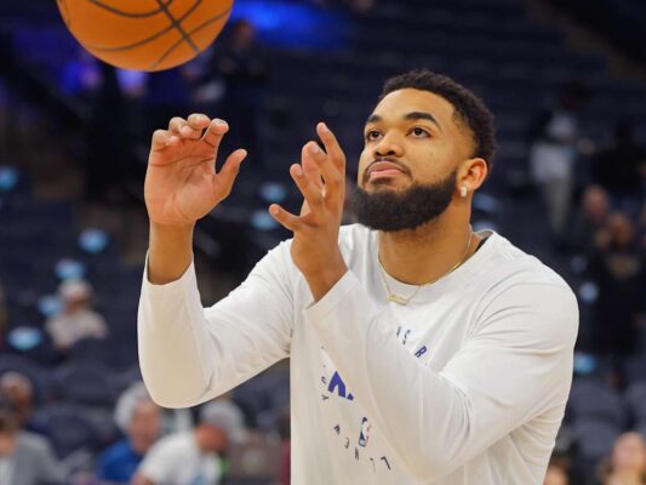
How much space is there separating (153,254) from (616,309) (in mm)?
15595

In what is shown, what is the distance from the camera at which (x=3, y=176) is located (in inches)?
923

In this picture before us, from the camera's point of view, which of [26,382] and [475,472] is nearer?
[475,472]

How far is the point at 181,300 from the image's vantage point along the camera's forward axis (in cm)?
527

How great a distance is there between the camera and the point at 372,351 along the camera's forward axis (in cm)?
470

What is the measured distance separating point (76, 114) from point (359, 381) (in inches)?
783

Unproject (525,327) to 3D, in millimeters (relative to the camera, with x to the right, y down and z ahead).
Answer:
(454, 192, 5308)

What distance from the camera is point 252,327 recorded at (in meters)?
5.77

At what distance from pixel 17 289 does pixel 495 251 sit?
1518 centimetres

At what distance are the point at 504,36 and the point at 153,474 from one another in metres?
17.6

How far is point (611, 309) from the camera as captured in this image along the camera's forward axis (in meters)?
20.6

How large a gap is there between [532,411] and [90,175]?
18544 mm

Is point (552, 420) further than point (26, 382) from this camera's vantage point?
No

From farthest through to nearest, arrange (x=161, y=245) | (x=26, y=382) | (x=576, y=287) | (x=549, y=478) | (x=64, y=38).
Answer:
(x=64, y=38) > (x=576, y=287) > (x=26, y=382) > (x=549, y=478) > (x=161, y=245)

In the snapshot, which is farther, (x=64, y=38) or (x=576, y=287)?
(x=64, y=38)

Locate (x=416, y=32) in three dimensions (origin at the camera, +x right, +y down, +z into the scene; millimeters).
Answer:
(1174, -2646, 29789)

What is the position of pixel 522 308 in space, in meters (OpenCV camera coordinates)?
(0.45, 0.15, 5.37)

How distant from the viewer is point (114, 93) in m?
22.8

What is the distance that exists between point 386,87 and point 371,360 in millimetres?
1478

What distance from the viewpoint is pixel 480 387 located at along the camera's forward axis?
5.03 meters

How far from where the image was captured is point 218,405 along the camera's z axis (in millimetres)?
14983

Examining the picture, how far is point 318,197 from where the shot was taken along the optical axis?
15.2 ft

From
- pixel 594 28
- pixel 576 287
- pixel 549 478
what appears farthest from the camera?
pixel 594 28
